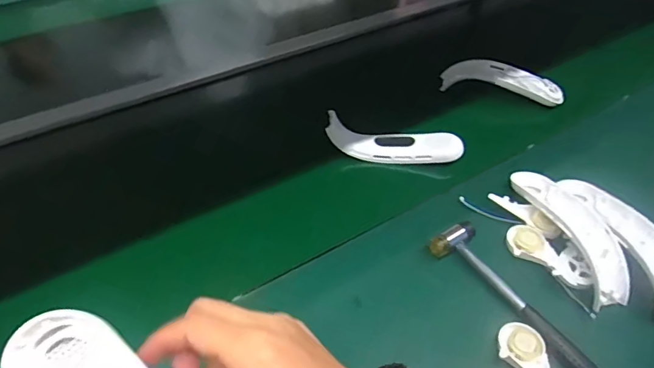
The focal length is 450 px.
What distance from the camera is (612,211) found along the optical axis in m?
0.557

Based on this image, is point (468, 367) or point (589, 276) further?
point (589, 276)

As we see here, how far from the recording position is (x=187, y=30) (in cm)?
211.8

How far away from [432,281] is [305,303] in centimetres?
15.1

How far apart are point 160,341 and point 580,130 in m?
0.667

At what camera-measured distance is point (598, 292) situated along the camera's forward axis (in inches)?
19.44

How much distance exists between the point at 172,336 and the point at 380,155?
0.461m

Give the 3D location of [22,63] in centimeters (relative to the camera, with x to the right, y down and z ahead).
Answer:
(-147.3, -58.2, 219.5)

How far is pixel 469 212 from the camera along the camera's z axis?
58.5 centimetres

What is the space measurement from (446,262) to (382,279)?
81 mm

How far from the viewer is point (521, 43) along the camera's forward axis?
1605 mm

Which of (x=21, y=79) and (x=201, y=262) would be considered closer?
(x=201, y=262)

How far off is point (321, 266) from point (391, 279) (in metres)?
0.081

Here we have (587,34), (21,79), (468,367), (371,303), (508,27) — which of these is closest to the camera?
(468,367)

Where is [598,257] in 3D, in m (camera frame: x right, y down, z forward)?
(0.305, 0.083, 0.510)

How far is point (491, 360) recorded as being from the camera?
456mm

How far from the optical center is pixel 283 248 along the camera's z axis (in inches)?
25.07

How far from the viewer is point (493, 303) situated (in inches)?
19.58

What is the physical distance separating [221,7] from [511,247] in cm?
199.5

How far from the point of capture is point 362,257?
1.724 ft

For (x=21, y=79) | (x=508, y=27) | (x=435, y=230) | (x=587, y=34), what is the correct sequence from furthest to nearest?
(x=21, y=79)
(x=508, y=27)
(x=587, y=34)
(x=435, y=230)

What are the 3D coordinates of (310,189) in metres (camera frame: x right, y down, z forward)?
(-0.024, 0.007, 0.645)

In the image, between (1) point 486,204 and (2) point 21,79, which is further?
(2) point 21,79
